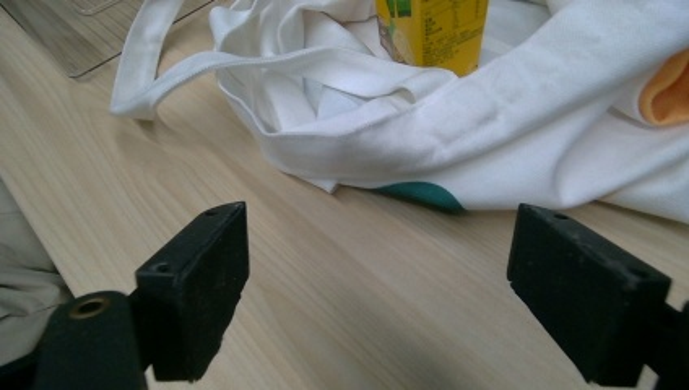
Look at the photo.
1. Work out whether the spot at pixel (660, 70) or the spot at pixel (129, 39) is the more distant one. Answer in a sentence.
The spot at pixel (129, 39) is further.
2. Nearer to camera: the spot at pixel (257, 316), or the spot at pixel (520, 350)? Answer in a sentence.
It's the spot at pixel (520, 350).
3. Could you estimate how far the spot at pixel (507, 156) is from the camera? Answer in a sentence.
I'd estimate 0.152 meters.
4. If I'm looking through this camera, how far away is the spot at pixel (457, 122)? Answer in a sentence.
The camera is 0.153 meters from the spot at pixel (457, 122).
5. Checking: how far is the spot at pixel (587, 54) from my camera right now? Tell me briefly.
0.141 meters.
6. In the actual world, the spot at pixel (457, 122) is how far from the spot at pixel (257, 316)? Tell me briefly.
Somewhere around 0.122 meters.
